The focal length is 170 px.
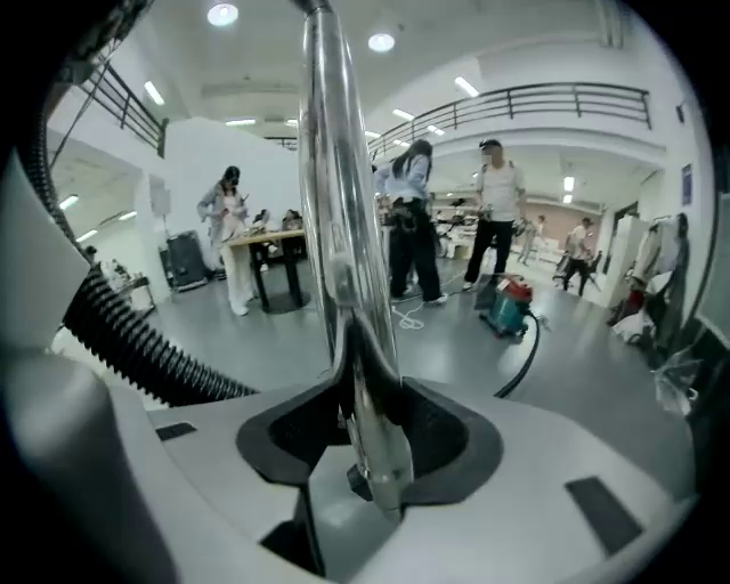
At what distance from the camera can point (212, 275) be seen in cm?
296.5

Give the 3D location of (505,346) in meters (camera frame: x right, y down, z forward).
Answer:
(1.067, 0.397, 1.126)

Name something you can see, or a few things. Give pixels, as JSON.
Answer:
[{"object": "wand tube", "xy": [341, 227]}]

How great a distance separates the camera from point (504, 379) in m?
0.866

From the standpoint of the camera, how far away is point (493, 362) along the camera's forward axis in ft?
3.299

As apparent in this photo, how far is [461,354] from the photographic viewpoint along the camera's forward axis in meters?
1.109

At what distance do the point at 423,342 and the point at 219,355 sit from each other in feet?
5.304

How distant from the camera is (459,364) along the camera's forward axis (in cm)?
102.3

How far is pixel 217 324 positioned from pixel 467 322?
252.3 centimetres

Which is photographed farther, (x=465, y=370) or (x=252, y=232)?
(x=252, y=232)

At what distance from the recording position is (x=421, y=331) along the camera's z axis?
53.72 inches

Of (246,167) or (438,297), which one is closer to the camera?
(438,297)

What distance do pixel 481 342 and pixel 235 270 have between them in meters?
2.475

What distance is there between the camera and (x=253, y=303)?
1.902 metres

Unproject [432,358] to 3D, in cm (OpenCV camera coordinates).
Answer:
(42.2, 42.5, 108.9)

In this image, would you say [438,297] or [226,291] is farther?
[226,291]

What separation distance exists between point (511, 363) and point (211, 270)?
16.265ft

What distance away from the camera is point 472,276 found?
2127mm
